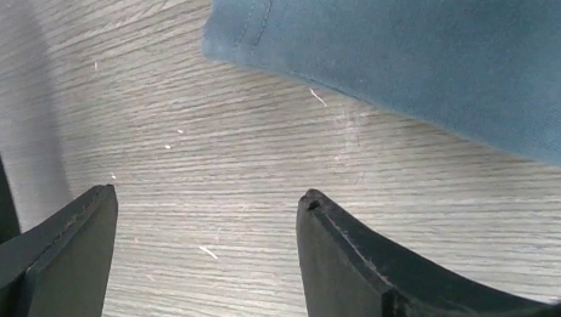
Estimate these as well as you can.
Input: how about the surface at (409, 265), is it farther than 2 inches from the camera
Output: yes
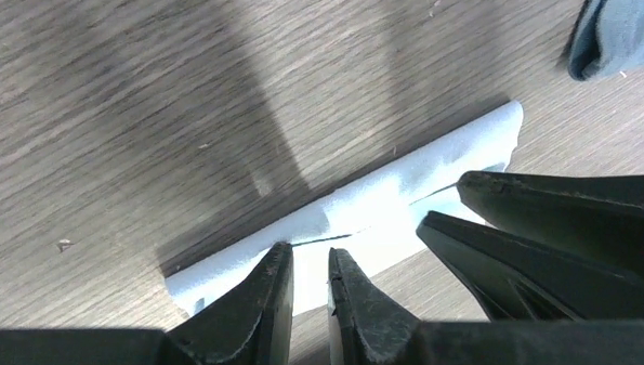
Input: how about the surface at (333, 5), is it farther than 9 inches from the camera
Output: no
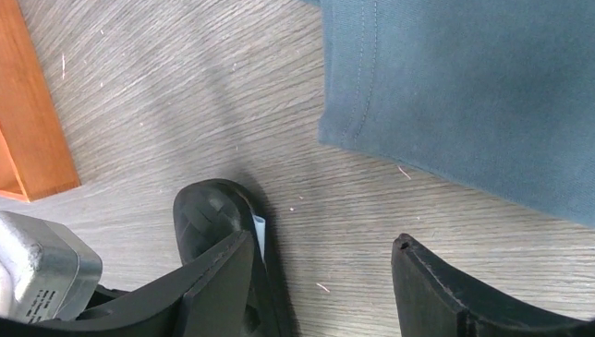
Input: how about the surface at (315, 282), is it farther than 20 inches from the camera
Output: no
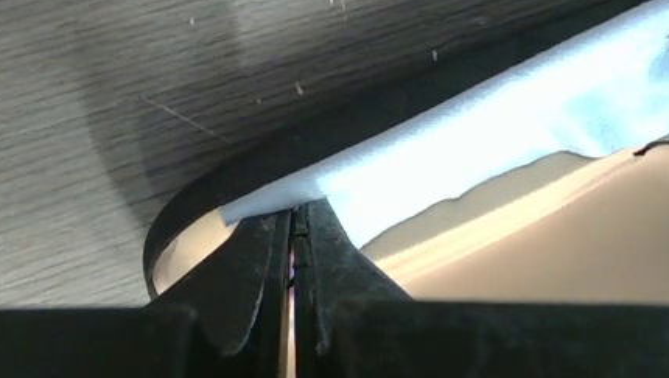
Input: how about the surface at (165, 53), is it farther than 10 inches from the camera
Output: no
